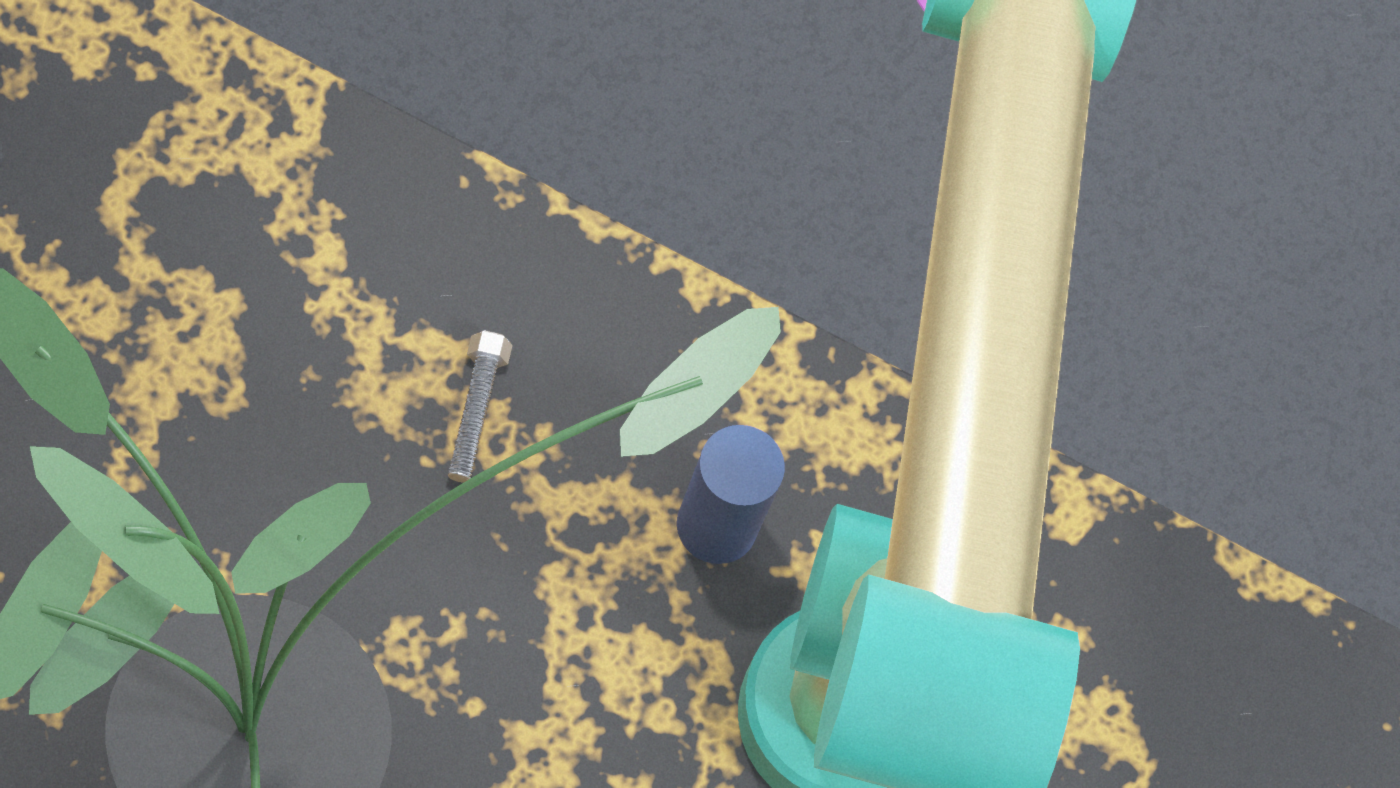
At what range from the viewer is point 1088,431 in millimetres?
2835

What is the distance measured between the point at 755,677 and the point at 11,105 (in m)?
0.49

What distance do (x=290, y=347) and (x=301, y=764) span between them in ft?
0.91

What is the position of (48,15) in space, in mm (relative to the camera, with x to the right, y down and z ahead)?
(-340, -197, 1946)

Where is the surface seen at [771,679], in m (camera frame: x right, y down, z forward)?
(0.035, 0.140, 1.832)

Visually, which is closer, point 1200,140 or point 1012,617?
point 1012,617

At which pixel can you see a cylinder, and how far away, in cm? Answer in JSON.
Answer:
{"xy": [730, 494], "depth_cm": 180.5}

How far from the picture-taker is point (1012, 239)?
1.56 m

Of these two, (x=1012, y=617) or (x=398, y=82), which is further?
(x=398, y=82)

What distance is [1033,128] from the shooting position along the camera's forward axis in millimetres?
1595

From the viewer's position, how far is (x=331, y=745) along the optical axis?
1706 millimetres

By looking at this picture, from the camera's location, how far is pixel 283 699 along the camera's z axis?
1.71 metres

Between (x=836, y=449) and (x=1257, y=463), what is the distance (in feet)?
3.26

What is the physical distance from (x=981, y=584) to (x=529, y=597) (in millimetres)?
457

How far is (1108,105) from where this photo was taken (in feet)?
9.64

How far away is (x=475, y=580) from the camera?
6.123 ft

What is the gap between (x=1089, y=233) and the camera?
289.5 cm

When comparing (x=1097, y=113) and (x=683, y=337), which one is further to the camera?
(x=1097, y=113)
